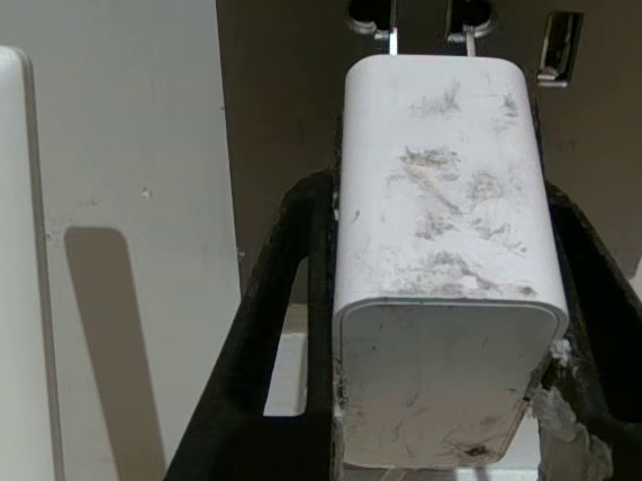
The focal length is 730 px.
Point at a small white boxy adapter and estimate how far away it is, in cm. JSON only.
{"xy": [450, 306], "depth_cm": 9.1}
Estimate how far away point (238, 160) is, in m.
0.137
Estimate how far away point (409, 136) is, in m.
0.107
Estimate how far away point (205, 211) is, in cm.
15.5
